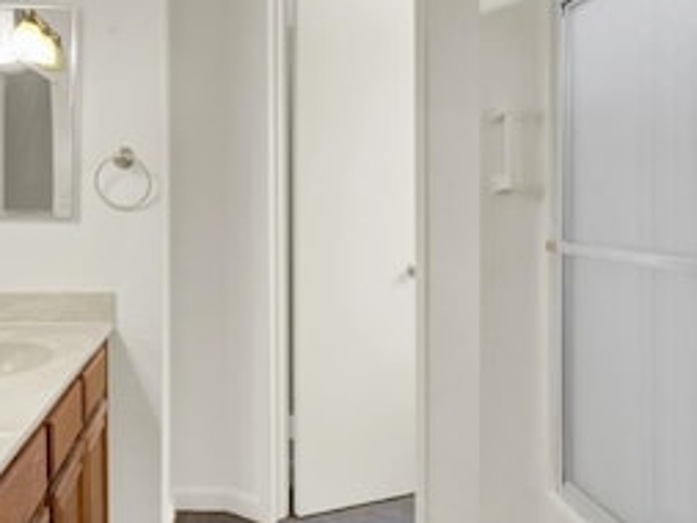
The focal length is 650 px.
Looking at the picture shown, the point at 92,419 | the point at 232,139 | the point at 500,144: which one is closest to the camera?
the point at 92,419

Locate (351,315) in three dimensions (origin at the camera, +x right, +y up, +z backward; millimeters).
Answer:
(-26, -210, -2758)

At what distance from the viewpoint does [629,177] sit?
187cm

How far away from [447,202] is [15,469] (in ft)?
4.85

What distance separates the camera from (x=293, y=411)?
8.69 feet

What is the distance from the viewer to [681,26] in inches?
66.0

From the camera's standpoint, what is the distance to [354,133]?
2.70 metres

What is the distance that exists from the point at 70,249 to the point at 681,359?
5.58ft

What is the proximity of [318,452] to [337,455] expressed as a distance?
93 mm

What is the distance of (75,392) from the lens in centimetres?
158

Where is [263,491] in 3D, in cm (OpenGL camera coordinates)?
(-36, -87, -255)

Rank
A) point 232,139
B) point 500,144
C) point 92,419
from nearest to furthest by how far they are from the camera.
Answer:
point 92,419 → point 500,144 → point 232,139

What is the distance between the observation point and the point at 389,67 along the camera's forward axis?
2762 mm

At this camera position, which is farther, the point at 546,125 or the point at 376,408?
the point at 376,408

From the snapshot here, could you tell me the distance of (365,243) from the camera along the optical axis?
9.08ft

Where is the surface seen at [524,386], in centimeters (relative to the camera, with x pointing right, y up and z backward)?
(50, -37, -219)

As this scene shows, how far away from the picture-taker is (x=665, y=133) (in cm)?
175

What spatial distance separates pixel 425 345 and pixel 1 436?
1.39m

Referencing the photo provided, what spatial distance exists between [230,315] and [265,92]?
34.9 inches

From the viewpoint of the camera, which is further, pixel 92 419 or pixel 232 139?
pixel 232 139

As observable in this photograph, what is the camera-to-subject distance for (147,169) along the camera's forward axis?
6.67 feet

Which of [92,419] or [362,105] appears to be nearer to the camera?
[92,419]

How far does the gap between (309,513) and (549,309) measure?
49.1 inches
